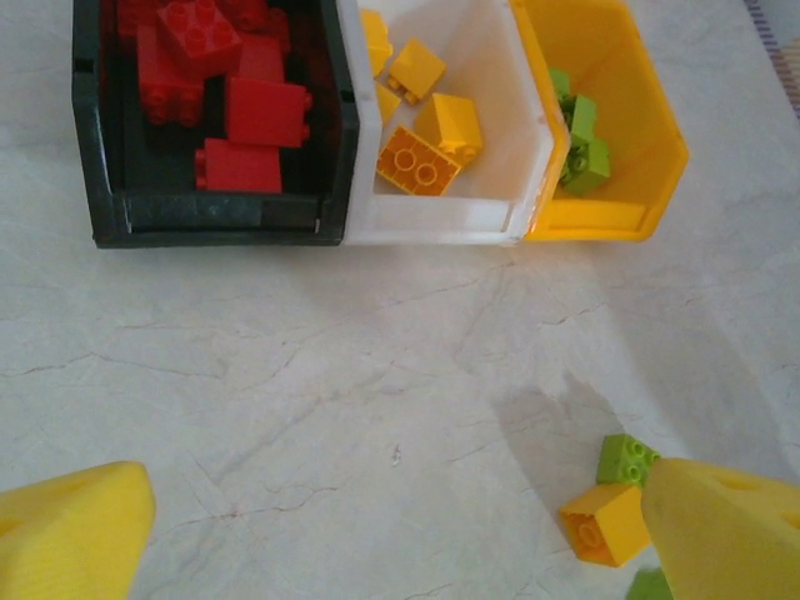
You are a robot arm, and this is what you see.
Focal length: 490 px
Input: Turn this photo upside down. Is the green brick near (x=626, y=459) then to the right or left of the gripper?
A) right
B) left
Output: B
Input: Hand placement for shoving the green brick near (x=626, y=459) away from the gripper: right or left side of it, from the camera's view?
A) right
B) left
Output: B
